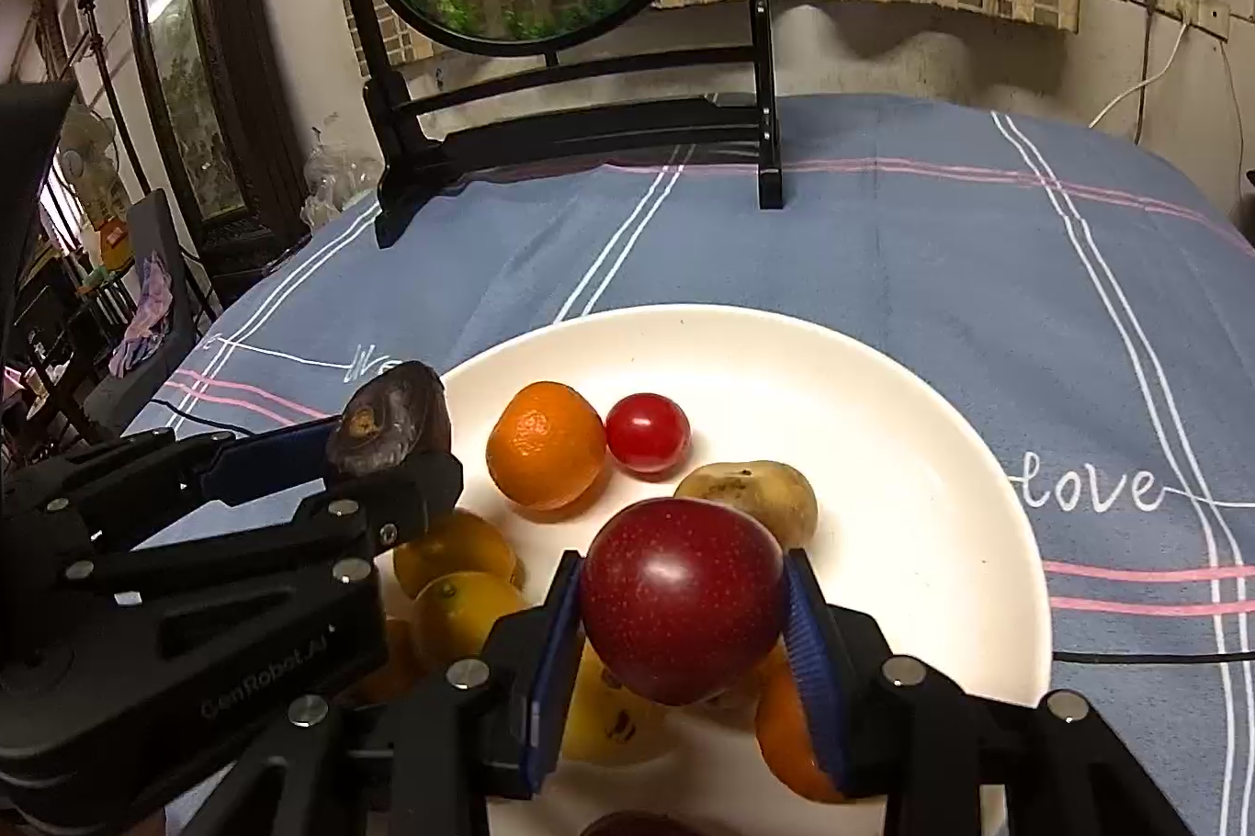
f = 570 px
Prompt: I'm curious, is the cherry tomato near (647, 432) narrower than 7 centimeters? (Y/N)
Response: Y

Prompt: I need the cherry tomato near (647, 432) at the white plate near (925, 412). Do I move it left or right in the picture?
Response: Right

